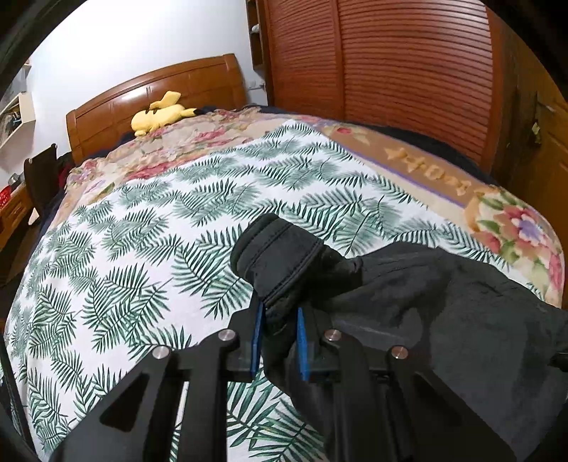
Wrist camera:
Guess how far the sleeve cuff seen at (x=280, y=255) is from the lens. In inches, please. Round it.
4 inches.
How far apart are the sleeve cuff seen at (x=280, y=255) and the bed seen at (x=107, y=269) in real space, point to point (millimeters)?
411 millimeters.
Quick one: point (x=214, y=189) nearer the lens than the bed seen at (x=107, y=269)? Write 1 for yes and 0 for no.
0
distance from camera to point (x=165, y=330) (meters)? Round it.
0.23 meters.
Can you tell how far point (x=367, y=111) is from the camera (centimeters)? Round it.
76 centimeters.
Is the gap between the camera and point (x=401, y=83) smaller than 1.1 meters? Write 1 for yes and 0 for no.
1
